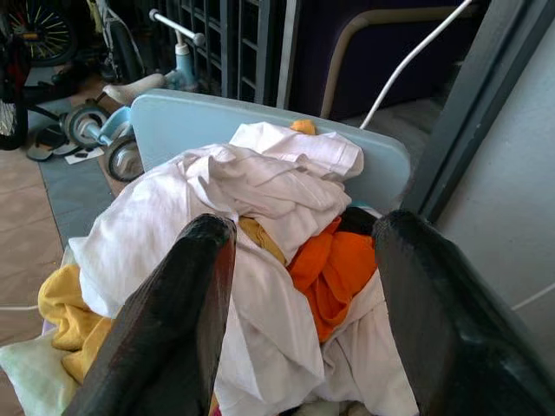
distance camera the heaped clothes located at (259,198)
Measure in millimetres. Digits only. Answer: 291
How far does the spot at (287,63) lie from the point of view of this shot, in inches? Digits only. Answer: 49.9
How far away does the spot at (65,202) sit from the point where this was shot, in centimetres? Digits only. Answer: 116.7
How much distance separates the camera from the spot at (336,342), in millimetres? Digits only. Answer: 291
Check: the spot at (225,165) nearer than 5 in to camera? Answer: no
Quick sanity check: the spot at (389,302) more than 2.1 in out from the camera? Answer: yes
